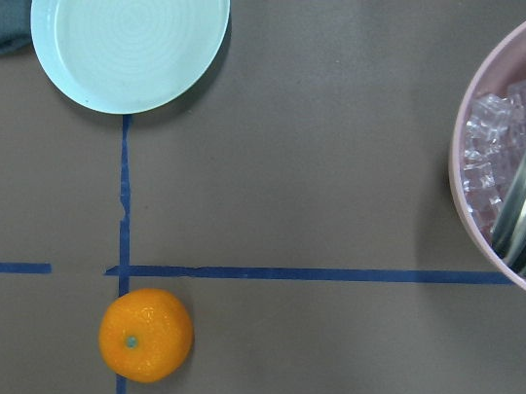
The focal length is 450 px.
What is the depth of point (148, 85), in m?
0.408
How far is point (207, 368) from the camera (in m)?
0.395
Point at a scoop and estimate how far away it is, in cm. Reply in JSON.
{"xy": [525, 231], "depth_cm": 29.2}
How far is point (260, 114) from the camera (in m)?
0.395
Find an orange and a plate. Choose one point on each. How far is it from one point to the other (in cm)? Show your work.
Orange: pixel (146, 328), depth ≈ 34.9 cm
Plate: pixel (118, 55), depth ≈ 41.5 cm
Difference in the image plane ≈ 24.1 cm
Depth difference = 41.5 - 34.9 = 6.6 cm
Straight-line distance = √(difference in the image plane² + depth difference²) = √(24.1² + 6.6²) = 25.0 cm
